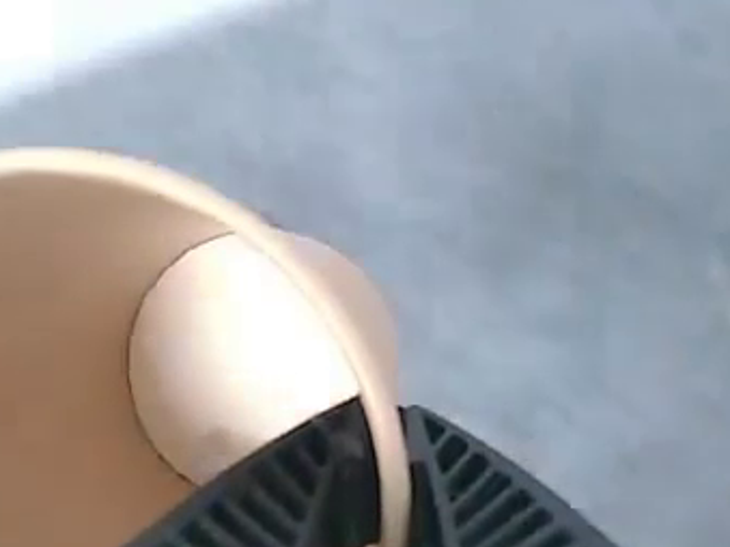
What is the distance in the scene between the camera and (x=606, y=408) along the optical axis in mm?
326

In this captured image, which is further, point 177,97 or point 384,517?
point 177,97

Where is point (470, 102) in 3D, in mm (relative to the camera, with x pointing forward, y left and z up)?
(382, -42, 68)

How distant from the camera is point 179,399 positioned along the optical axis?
200 mm

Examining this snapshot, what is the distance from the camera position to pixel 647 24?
0.374 metres

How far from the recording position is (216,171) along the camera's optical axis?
400mm

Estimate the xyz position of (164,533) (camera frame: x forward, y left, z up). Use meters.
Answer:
(0.100, 0.020, -0.026)

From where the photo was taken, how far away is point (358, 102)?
395 mm

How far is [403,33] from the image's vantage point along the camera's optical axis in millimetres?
402

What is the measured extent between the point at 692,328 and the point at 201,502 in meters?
0.258

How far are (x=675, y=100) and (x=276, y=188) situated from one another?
15.9 centimetres

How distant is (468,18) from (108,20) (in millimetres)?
163

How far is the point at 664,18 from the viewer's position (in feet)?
1.225

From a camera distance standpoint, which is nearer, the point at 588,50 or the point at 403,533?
the point at 403,533

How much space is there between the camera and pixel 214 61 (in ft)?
1.381

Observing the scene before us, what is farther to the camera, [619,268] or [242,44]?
[242,44]

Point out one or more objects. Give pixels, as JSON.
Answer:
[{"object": "cup", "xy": [26, 421]}]

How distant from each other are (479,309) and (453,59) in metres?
0.108
